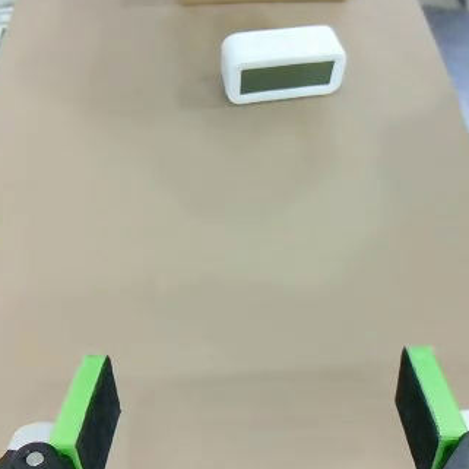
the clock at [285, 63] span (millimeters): 139
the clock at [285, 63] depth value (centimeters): 57
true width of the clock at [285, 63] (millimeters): 83
